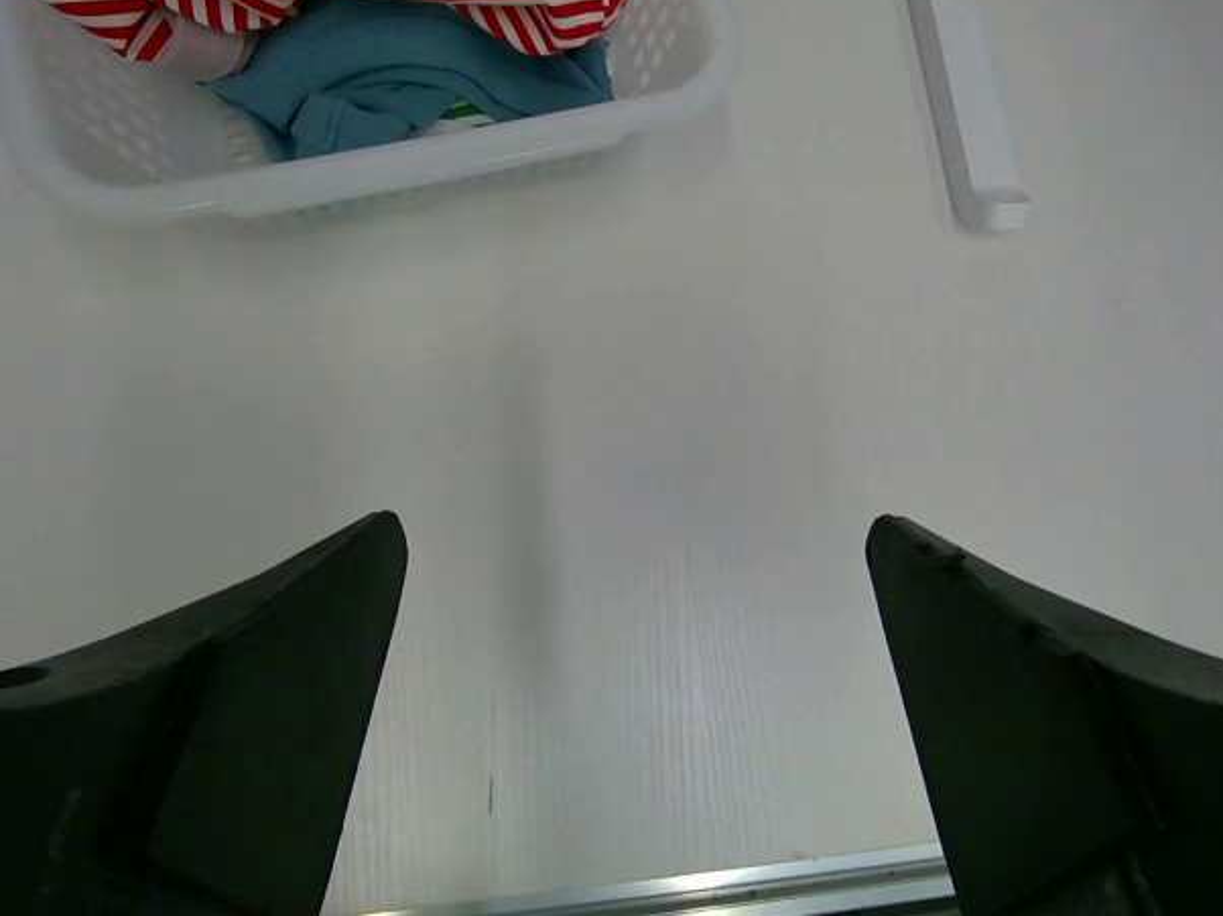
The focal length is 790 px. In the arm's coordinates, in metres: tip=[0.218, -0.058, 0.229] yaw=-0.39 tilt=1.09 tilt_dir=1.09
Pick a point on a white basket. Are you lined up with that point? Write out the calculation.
White basket: pixel (118, 139)
Where the gripper would land if it went straight down: (563, 580)
Error right in the image ≈ -0.181 m
Error up in the image ≈ 0.159 m
Image right, in the arm's axes = (cos(yaw), sin(yaw)) = (cos(-0.39), sin(-0.39)) = (0.925, -0.380)
Image up, in the arm's axes = (-sin(yaw), cos(yaw)) = (0.380, 0.925)
Move = error right × image right + error up × image up = -0.181 × (0.925, -0.380) + 0.159 × (0.380, 0.925) = (-0.107, 0.216) m
Target = tip + move = (0.218, -0.058) + (-0.107, 0.216) = (0.111, 0.158) m
Distance to move = √((-0.107)² + 0.216²) = 0.241 m
Lined up (within 0.02 m)? 0.241 ≥ 0.02, so no
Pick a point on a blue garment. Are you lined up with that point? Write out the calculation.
Blue garment: pixel (362, 72)
Where the gripper would land if it went straight down: (563, 580)
Error right in the image ≈ -0.095 m
Error up in the image ≈ 0.203 m
Image right, in the arm's axes = (cos(yaw), sin(yaw)) = (cos(-0.39), sin(-0.39)) = (0.925, -0.380)
Image up, in the arm's axes = (-sin(yaw), cos(yaw)) = (0.380, 0.925)
Move = error right × image right + error up × image up = -0.095 × (0.925, -0.380) + 0.203 × (0.380, 0.925) = (-0.011, 0.224) m
Target = tip + move = (0.218, -0.058) + (-0.011, 0.224) = (0.207, 0.166) m
Distance to move = √((-0.011)² + 0.224²) = 0.224 m
Lined up (within 0.02 m)? 0.224 ≥ 0.02, so no
